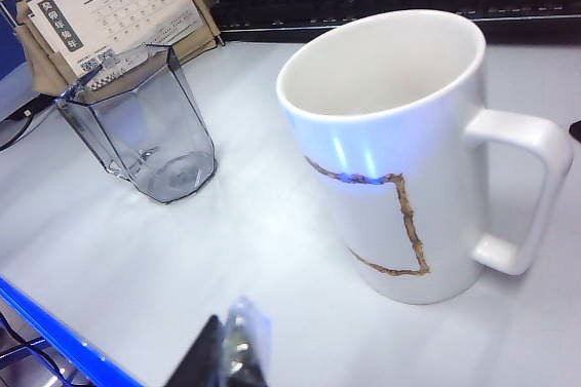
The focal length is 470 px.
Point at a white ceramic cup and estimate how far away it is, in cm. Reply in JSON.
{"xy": [394, 151], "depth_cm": 16.7}
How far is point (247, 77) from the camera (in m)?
0.491
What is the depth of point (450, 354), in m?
0.208
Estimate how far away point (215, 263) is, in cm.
29.9
